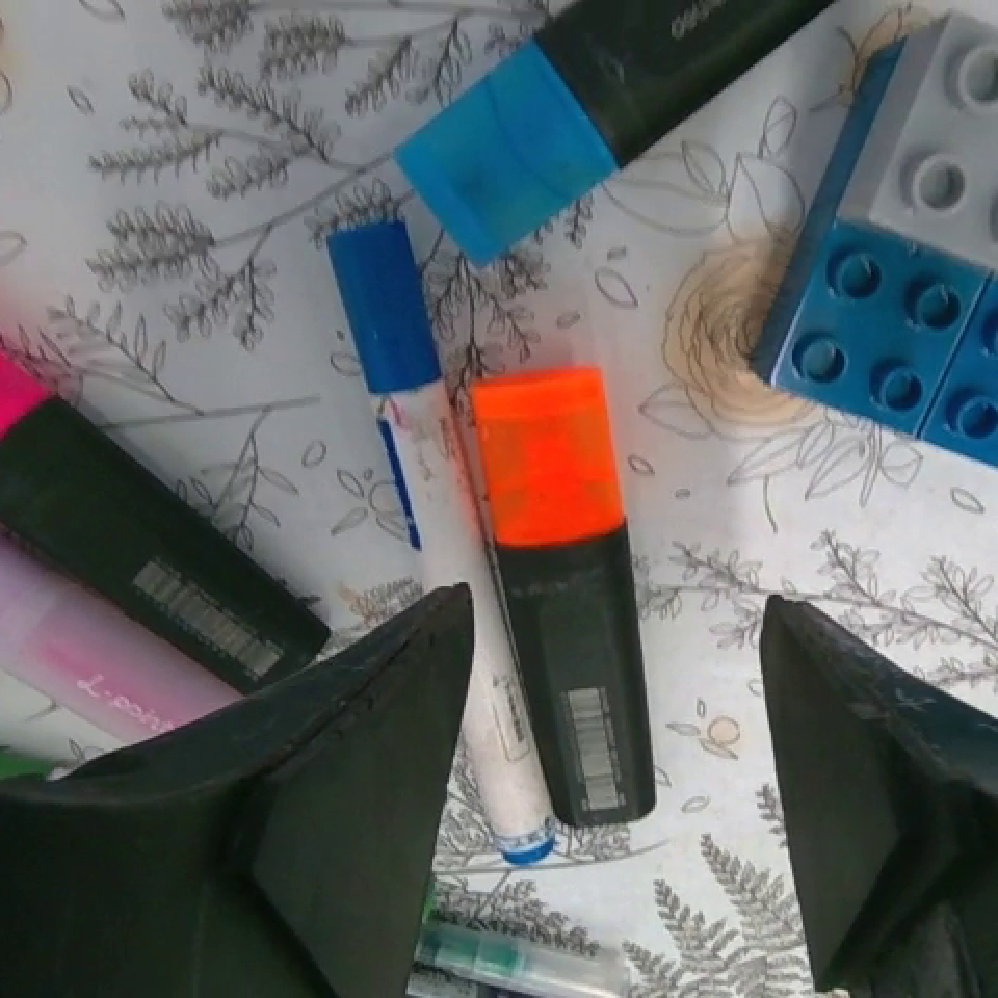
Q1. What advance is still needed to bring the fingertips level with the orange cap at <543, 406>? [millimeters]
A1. 43 millimeters

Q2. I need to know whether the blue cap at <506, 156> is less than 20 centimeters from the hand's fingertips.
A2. yes

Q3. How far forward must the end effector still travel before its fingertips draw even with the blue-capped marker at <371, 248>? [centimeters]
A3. 5.9 centimeters

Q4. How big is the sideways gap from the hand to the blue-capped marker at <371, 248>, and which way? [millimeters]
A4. left: 44 millimeters

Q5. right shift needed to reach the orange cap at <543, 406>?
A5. no

